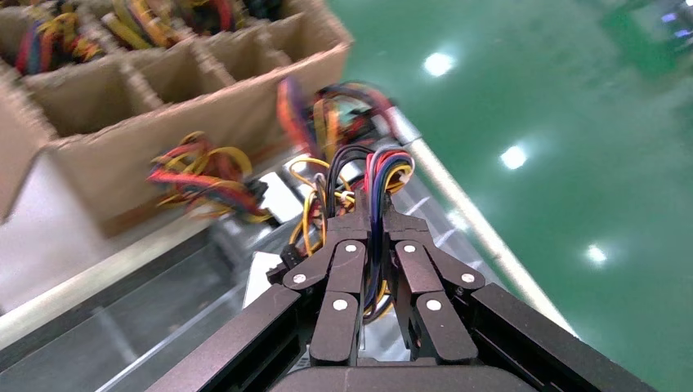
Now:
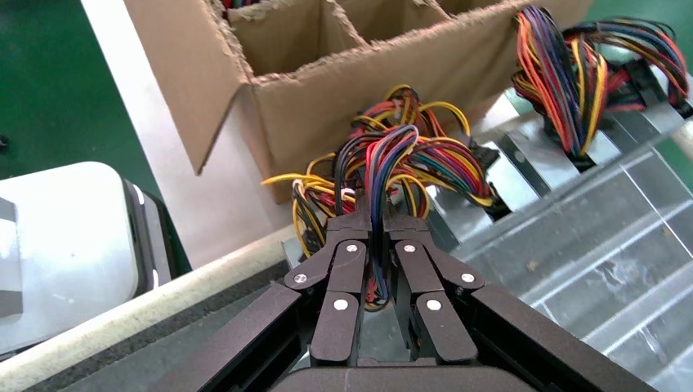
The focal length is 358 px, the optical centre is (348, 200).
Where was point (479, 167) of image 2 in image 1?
[253, 195]
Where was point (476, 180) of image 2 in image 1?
[251, 205]
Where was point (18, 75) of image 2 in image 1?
out of view
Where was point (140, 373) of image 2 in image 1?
out of view
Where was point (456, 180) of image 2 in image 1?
[233, 207]
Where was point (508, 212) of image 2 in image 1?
[284, 223]
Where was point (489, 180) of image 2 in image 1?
[268, 202]
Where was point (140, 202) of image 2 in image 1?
out of view
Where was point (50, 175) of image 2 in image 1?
out of view
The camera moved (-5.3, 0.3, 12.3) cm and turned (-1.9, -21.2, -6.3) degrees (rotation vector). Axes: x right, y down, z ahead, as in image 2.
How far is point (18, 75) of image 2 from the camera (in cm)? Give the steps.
Match in image 1: out of view, so can't triangulate
Estimated depth ≈ 136.4 cm
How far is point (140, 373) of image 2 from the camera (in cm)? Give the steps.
Match in image 1: out of view, so can't triangulate
Estimated depth ≈ 36.0 cm
